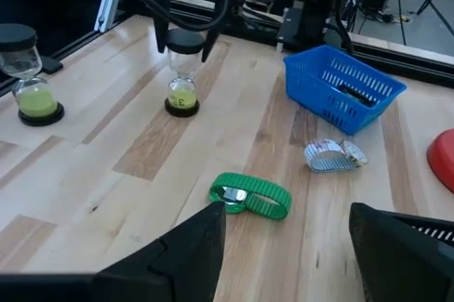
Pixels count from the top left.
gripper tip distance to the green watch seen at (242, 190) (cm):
18.1
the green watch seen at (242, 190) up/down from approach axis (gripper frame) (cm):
down 6.9
